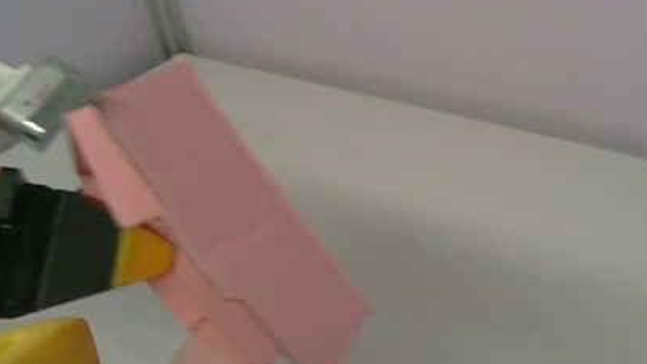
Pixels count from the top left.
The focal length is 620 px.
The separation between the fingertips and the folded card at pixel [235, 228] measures 12.5 cm.
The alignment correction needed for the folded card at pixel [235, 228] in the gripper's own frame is 5.7 cm to the left and 5.3 cm down.
